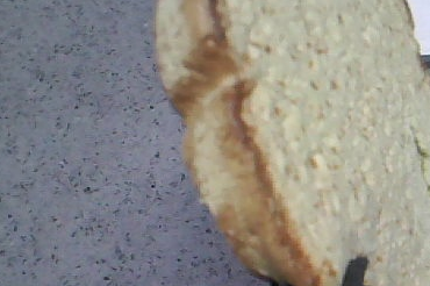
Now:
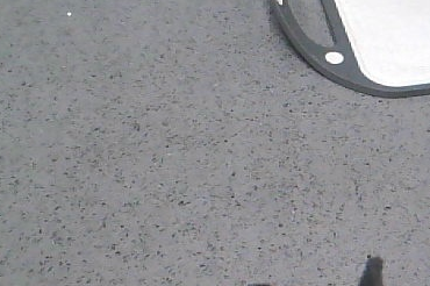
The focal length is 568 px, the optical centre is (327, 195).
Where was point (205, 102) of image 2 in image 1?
[130, 49]
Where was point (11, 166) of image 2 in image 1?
out of view
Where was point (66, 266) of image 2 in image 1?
out of view
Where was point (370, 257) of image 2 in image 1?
hidden
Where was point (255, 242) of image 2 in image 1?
[174, 251]
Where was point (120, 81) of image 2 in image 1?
[23, 7]
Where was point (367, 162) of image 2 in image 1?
hidden
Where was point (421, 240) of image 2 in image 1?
hidden
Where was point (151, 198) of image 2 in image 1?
[50, 179]
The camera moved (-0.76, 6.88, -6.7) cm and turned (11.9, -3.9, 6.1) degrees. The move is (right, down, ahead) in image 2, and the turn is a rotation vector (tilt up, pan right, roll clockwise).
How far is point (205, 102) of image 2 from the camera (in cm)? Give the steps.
In image 1: (130, 49)
Lens distortion: small
Corrected for the turn = (130, 49) rotated by (-11.9, 3.9, -6.1) degrees = (170, 190)
Shift in y = 190 − 102 = 88 px
Pixels from centre = 190 − 195 = -5 px
Depth = (focal length × move down − pixels from centre × move ahead) ÷ shift = (568 × 6.88 − (-5) × (-6.7)) ÷ 88 = (3907.84 − 33.5) ÷ 88 = 3874.34 ÷ 88 = 44.0 cm
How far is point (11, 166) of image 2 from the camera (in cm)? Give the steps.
In image 1: out of view, so can't triangulate
Estimated depth ≈ 39.0 cm
